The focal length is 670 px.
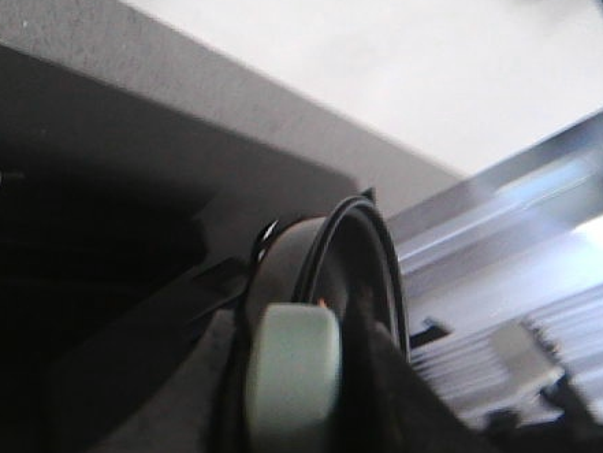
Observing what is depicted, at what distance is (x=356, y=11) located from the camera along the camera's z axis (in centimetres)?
63.9

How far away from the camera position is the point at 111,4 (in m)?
0.526

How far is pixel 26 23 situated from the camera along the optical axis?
43.9cm

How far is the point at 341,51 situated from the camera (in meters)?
0.693

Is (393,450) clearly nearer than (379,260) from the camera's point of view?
Yes

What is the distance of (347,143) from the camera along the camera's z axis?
0.784m

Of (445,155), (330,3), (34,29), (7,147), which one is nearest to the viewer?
(7,147)

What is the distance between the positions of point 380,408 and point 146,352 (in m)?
0.310

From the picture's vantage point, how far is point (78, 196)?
1.308ft

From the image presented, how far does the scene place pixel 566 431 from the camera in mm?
353

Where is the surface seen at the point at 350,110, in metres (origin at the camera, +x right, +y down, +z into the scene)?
(0.060, -0.142, 0.812)

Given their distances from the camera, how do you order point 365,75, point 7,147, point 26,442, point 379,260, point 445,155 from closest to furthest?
point 379,260, point 26,442, point 7,147, point 365,75, point 445,155

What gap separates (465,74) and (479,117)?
0.126 meters

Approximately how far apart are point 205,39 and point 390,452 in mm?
582

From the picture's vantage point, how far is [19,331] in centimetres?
32.6

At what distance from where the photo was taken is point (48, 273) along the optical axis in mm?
353

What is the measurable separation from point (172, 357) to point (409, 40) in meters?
0.455

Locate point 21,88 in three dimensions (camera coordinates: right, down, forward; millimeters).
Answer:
(-169, -83, 406)

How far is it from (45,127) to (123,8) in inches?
6.92

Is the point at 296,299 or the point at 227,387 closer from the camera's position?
the point at 227,387

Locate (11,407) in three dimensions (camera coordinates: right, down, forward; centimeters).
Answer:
(-13.1, 8.2, 30.8)

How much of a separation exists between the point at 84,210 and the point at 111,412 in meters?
0.121
